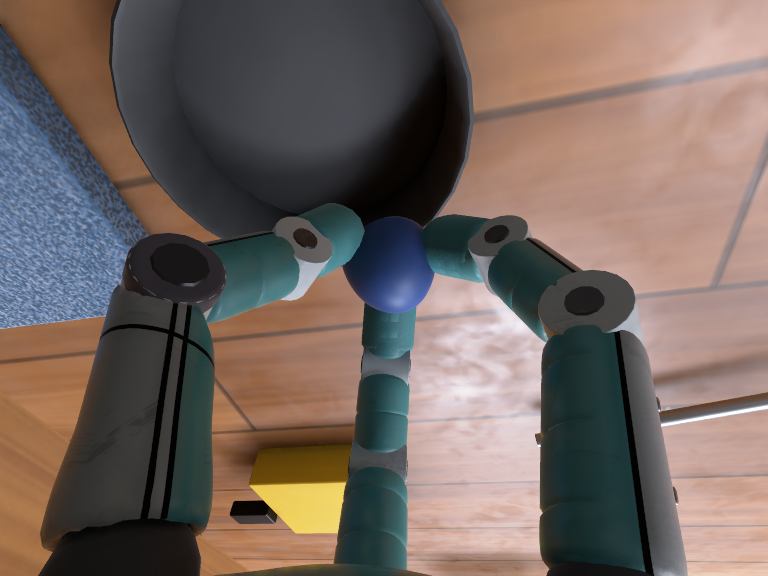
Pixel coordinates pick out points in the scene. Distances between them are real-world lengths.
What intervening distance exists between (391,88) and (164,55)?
0.09 metres

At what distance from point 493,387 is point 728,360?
150 mm

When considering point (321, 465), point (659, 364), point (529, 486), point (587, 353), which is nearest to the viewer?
point (587, 353)

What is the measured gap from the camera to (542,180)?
0.20 m

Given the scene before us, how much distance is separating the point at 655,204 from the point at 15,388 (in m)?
0.48

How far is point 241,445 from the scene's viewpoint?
0.40 m

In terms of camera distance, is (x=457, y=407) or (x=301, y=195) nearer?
(x=301, y=195)

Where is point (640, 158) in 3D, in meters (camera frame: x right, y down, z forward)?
(0.115, -0.058, 0.190)

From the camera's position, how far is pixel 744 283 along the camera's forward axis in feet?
0.77

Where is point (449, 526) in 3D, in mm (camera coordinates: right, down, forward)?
(77, 282, 502)

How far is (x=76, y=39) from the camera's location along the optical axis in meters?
0.17

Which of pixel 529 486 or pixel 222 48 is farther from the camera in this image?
pixel 529 486

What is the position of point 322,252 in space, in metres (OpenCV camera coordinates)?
(-0.013, -0.008, 0.092)

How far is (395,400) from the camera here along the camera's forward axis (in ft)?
0.38

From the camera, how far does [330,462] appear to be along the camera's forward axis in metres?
0.37

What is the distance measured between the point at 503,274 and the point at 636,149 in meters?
0.15

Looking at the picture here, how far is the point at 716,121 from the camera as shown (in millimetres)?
178

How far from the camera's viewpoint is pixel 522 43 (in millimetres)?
163

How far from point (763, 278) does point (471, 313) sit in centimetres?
15.7

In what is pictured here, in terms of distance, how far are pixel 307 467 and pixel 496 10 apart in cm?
35.6

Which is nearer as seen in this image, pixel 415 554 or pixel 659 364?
pixel 659 364

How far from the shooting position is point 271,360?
30.8 cm

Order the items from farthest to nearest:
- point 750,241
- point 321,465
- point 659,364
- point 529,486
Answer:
point 529,486, point 321,465, point 659,364, point 750,241
